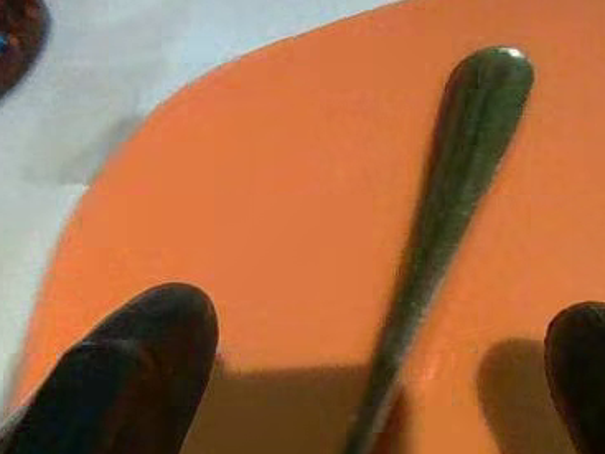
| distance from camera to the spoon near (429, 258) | 0.130 meters |
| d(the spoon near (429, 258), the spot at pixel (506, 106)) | 0.036 meters |
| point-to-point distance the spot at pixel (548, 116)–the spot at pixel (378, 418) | 0.068 meters |
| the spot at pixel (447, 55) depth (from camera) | 0.146 meters |
